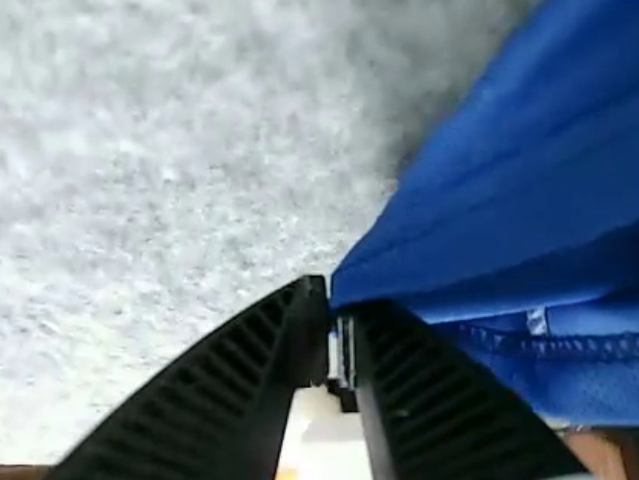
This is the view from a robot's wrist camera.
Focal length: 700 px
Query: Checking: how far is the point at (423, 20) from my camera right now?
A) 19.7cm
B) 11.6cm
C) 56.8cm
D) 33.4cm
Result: B)
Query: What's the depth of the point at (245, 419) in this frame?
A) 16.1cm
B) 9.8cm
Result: B)
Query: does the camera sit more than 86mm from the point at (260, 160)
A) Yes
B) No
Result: A)
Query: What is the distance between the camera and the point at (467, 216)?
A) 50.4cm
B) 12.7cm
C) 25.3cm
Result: B)
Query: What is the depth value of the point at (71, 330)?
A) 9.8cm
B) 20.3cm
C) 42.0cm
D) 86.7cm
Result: B)
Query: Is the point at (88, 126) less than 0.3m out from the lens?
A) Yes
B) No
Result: A)
